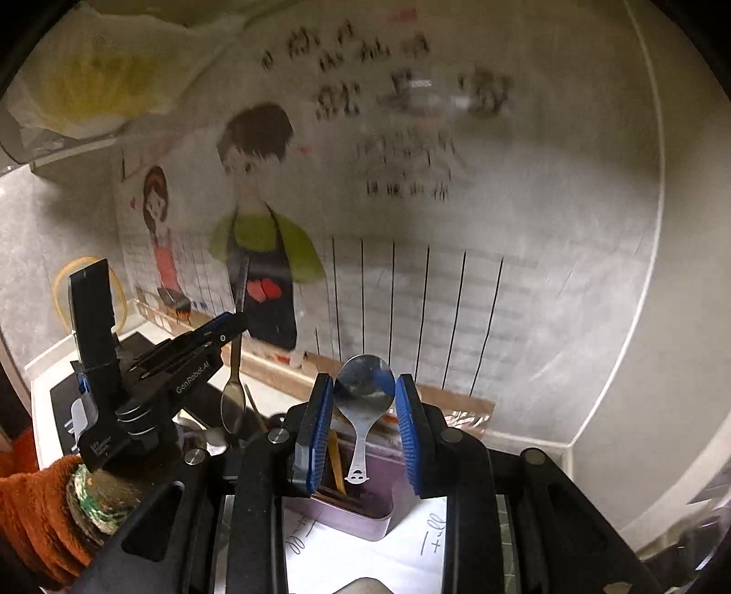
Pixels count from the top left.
At what distance from the camera does the spot at pixel 233,289 appear?
1. 340mm
2. 490mm
3. 164mm
4. 236mm
-> 2
For this image, determine the depth of the spot at pixel 594,202.
1. 99mm
2. 194mm
-> 2
how much further is the spot at pixel 545,440 than the spot at pixel 359,84 from the cam
1. 13mm
2. 24mm
3. 78mm
4. 43mm
-> 3
Find the distance between the spot at pixel 254,319 and the camera.
1. 920mm
2. 1712mm
3. 494mm
-> 3
I'm trying to figure out how much farther back the spot at pixel 258,181 is than the spot at pixel 410,522. Any idea?
1. 69mm
2. 97mm
-> 1
